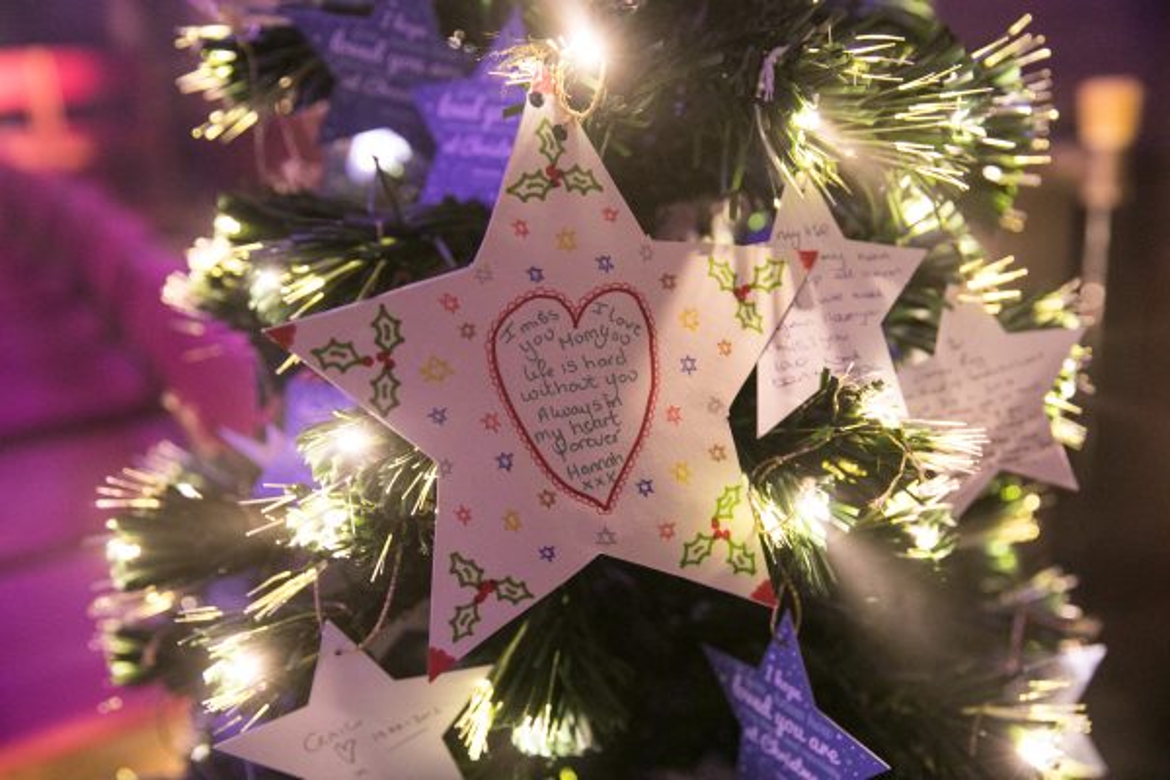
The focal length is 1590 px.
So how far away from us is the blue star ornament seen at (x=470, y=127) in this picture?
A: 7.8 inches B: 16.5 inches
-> B
